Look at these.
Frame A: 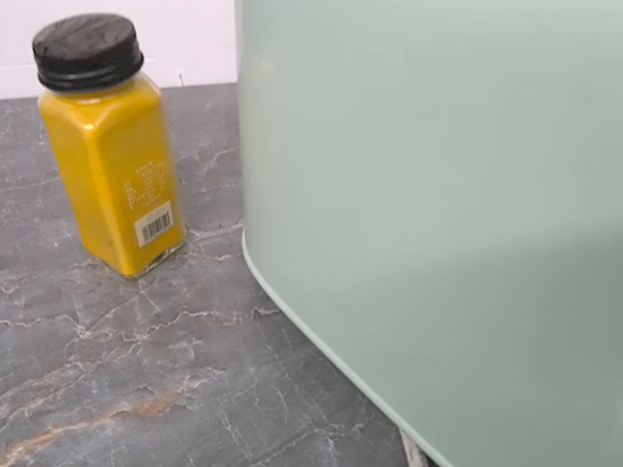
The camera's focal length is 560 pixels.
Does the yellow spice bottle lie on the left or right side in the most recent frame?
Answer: left
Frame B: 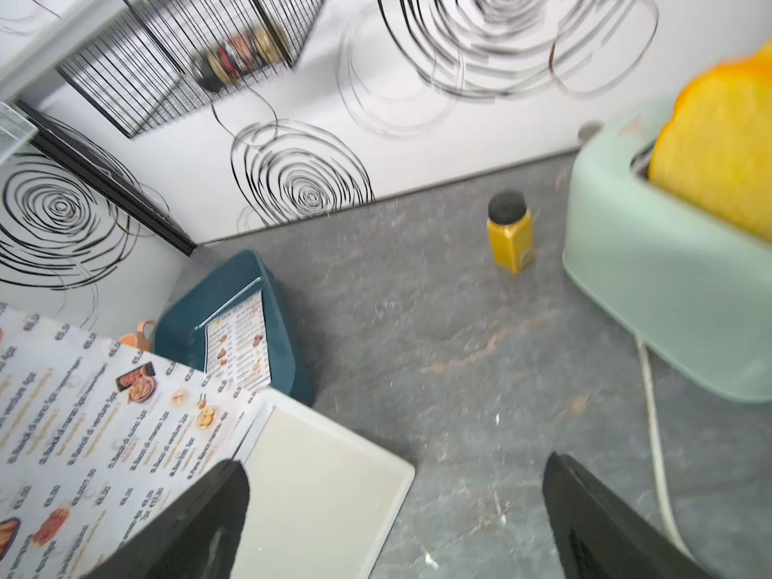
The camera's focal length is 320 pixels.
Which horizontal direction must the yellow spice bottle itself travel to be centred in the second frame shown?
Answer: left
